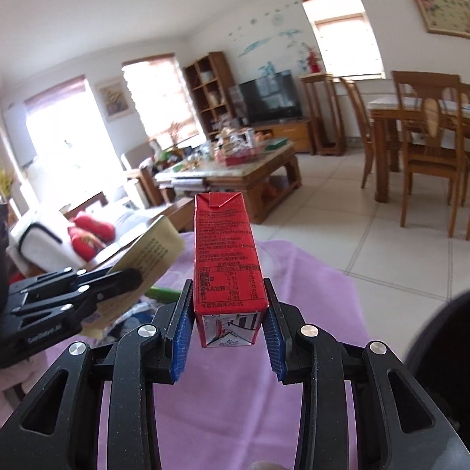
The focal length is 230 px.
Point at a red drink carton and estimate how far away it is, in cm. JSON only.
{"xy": [230, 297], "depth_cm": 9.4}
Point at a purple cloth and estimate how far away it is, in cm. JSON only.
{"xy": [228, 414], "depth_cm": 16.7}
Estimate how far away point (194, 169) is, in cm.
218.6
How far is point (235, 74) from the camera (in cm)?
344.1
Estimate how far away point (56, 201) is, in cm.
276.7
